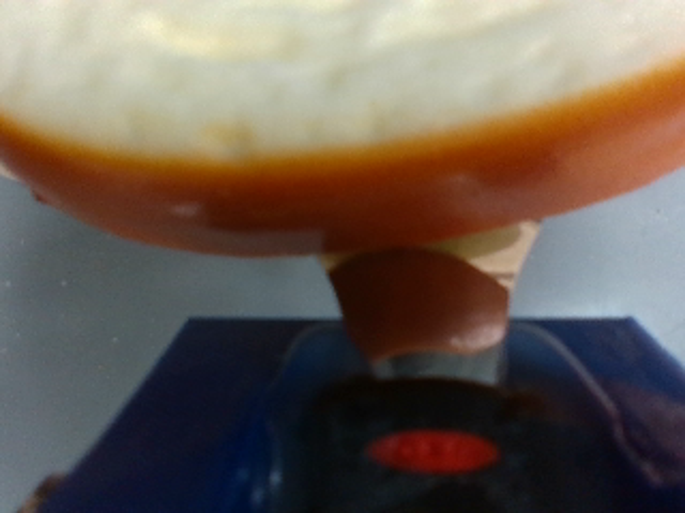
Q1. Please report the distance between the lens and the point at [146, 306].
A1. 11.6 cm.

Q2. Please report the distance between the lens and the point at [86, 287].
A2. 11.7 cm.

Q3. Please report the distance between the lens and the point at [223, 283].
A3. 11.5 cm.

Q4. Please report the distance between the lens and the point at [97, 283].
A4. 11.7 cm.

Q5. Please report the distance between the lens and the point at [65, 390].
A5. 11.5 cm.

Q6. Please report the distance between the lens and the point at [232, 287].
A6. 11.5 cm.

